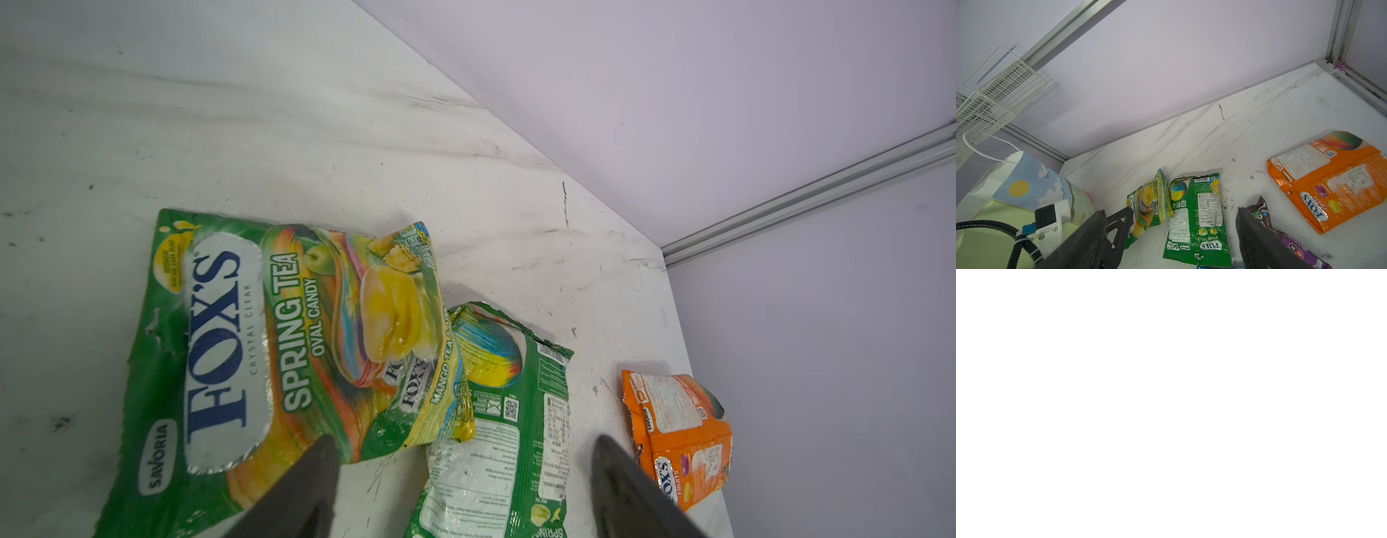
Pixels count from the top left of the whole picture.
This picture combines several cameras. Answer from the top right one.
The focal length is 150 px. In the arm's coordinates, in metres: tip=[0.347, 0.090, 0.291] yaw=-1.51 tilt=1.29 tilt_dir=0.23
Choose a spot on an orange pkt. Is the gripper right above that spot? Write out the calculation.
Orange pkt: pixel (1329, 182)
Spot straight below the gripper: (1244, 261)
Gap right in the image ≈ 0.166 m
Gap up in the image ≈ 0.084 m
Image right, in the arm's axes = (cos(yaw), sin(yaw)) = (cos(-1.51), sin(-1.51)) = (0.061, -0.998)
Image up, in the arm's axes = (-sin(yaw), cos(yaw)) = (0.998, 0.061)
Move = gap right · image right + gap up · image up = 0.166 · (0.061, -0.998) + 0.084 · (0.998, 0.061) = (0.094, -0.161) m
New position = tip + move = (0.347, 0.090) + (0.094, -0.161) = (0.441, -0.071) m
Distance to move = √(0.094² + (-0.161)²) = 0.186 m
Lined up (within 0.02 m)? 0.186 ≥ 0.02, so no
